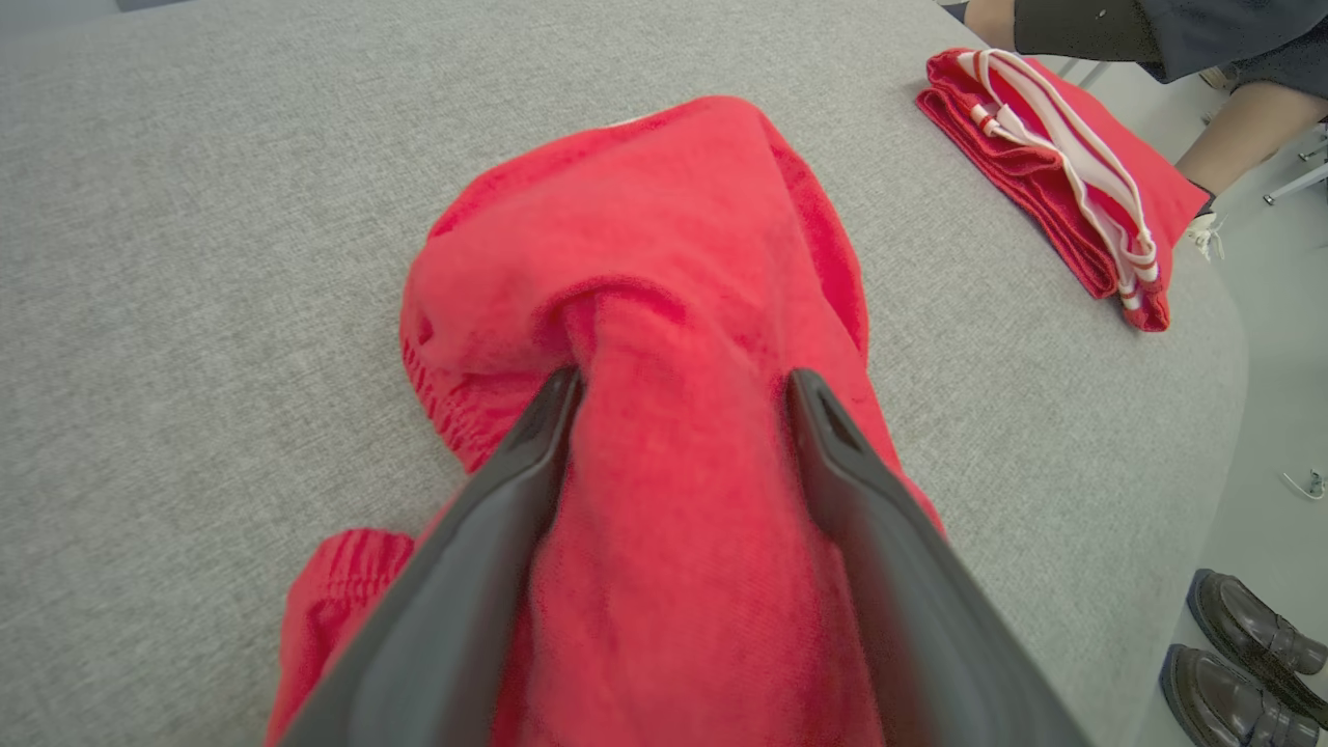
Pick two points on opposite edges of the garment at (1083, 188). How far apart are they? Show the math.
Physical size ≈ 17.6 cm
Edges: (931, 58), (1171, 264)
Apparent size = √((1171 - 931)² + (264 - 58)²) = 316 px
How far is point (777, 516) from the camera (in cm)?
8.1
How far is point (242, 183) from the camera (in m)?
0.156
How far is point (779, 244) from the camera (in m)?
0.116
